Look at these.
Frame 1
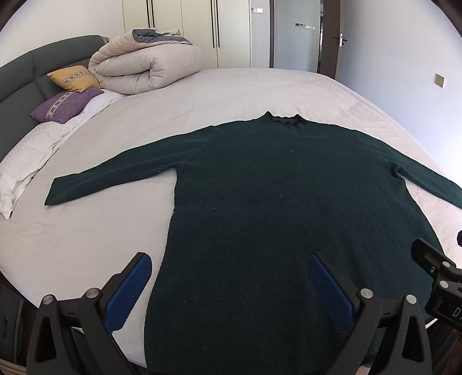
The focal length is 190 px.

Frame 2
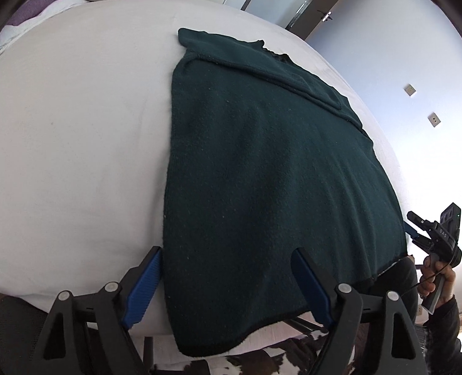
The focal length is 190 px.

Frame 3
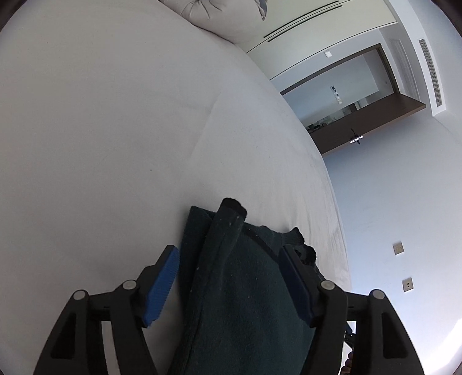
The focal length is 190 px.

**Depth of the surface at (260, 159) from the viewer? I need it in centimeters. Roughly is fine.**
~32 cm

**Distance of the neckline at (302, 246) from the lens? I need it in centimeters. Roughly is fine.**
~30 cm

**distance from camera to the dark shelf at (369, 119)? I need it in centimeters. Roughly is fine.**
~158 cm

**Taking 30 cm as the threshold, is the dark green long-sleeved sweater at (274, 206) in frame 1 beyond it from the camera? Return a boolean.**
false

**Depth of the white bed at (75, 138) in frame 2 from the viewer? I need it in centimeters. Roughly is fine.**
~11 cm

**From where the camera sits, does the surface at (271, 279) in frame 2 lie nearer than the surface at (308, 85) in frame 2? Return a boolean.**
true

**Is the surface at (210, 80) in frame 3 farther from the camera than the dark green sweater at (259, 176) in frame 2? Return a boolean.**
true

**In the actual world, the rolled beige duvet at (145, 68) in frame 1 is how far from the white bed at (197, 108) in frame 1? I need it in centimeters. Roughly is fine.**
~56 cm

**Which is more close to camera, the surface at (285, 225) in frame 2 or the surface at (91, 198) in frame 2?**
the surface at (91, 198) in frame 2

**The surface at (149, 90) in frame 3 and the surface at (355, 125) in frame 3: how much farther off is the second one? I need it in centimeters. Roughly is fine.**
~150 cm

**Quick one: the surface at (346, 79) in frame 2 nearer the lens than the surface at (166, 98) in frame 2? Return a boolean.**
false

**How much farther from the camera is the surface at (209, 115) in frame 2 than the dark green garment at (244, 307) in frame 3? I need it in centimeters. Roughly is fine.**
2 cm

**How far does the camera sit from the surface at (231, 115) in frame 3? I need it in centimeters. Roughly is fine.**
~31 cm

